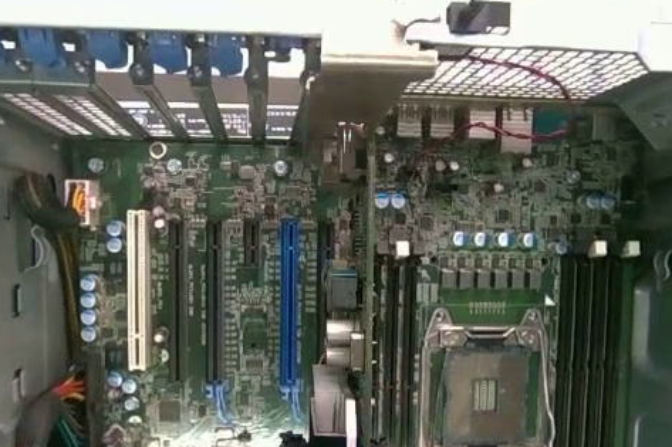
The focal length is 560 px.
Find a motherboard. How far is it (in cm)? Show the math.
Location: (226, 284)
Edges: (79, 316), (626, 325)
Span in pixels = sqrt((626 - 79)^2 + (325 - 316)^2) = 547 px
Actual span: about 31.4 cm
Distance from the camera = focal length * actual span / span in pixels = 560 * 31.4 / 547 = 32.1 cm
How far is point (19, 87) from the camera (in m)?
0.199
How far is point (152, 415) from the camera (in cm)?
31.3
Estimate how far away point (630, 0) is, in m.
0.168
